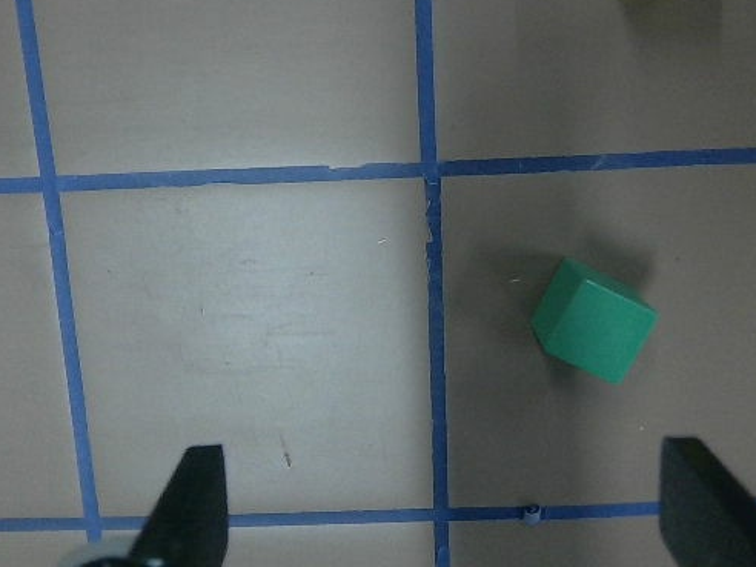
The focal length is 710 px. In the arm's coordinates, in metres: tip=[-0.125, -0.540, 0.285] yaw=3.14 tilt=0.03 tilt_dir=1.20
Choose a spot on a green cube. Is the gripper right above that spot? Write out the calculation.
Green cube: pixel (590, 321)
Spot straight below the gripper: (410, 226)
Offset right in the image: about 0.101 m
Offset up in the image: about -0.049 m
Image right, in the arm's axes = (cos(yaw), sin(yaw)) = (cos(3.14), sin(3.14)) = (-1.000, 0.002)
Image up, in the arm's axes = (-sin(yaw), cos(yaw)) = (-0.002, -1.000)
Move = offset right * image right + offset up * image up = 0.101 * (-1.000, 0.002) + (-0.049) * (-0.002, -1.000) = (-0.101, 0.049) m
New position = tip + move = (-0.125, -0.540) + (-0.101, 0.049) = (-0.226, -0.491) m
Distance to move = sqrt((-0.101)^2 + 0.049^2) = 0.112 m
Lined up (within 0.02 m)? 0.112 >= 0.02, so no
